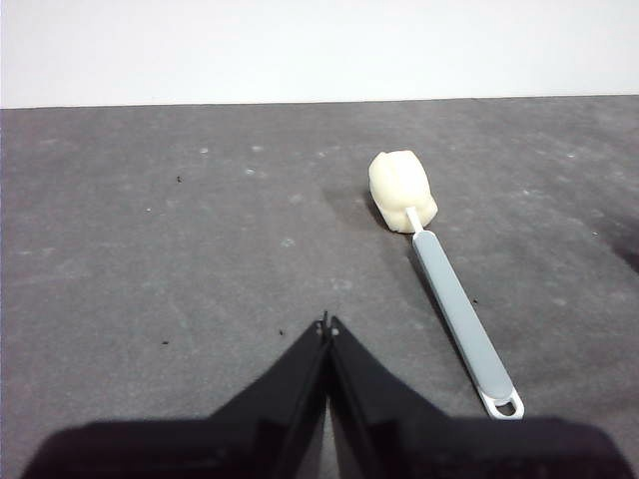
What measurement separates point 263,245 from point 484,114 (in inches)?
21.04

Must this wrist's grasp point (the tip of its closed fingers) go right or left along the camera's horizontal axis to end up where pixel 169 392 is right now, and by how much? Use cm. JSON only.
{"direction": "left", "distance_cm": 8.8}

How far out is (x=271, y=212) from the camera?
439mm

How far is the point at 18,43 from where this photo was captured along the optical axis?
2.000ft

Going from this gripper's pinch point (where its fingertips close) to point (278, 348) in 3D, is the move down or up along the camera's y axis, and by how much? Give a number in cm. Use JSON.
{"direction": "down", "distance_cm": 4.2}

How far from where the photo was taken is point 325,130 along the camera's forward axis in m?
0.648

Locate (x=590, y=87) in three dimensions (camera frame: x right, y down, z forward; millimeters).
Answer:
(509, -296, 881)

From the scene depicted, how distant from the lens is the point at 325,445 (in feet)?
0.752

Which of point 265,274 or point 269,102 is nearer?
point 265,274

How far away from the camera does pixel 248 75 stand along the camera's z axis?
0.708m

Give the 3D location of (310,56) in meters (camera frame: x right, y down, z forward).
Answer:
(-0.027, -0.290, 0.717)

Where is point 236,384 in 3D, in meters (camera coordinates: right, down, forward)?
(-0.052, 0.083, 0.259)

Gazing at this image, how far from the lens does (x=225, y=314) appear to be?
30.9cm

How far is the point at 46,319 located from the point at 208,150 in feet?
1.031

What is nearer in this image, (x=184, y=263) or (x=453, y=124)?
(x=184, y=263)

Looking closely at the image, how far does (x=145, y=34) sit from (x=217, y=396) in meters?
0.578

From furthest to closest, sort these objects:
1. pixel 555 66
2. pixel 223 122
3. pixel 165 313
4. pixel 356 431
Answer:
pixel 555 66, pixel 223 122, pixel 165 313, pixel 356 431

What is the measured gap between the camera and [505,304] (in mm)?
337

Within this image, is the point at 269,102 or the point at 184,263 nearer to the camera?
the point at 184,263

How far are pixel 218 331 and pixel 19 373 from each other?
11.2cm

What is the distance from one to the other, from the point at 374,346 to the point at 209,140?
0.405m

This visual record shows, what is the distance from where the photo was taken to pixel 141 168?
1.656 feet

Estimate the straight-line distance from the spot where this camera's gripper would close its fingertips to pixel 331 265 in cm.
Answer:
23.4

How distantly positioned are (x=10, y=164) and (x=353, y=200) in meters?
0.376

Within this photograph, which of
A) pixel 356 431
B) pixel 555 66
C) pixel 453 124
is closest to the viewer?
pixel 356 431

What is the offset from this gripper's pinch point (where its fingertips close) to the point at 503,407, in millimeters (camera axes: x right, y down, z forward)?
(99, 67, 123)

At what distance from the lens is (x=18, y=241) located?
14.58 inches
